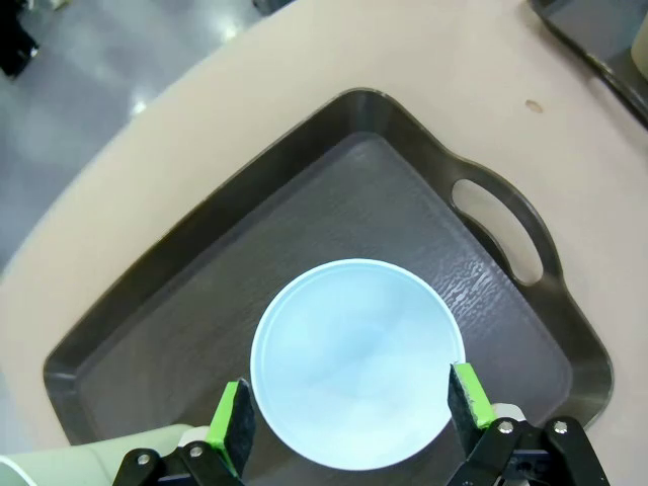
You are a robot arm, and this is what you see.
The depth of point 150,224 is 29.7 centimetres.
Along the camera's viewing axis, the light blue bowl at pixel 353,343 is 18.9 centimetres out.
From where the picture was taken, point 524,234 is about 23.5 centimetres away.
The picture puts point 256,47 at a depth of 31.5 centimetres.
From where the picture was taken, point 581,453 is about 6.7 centimetres away.
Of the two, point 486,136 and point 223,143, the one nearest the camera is point 486,136.
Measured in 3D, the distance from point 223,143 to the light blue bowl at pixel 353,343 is 20.4 centimetres.
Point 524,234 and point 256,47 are 28.9 centimetres apart.
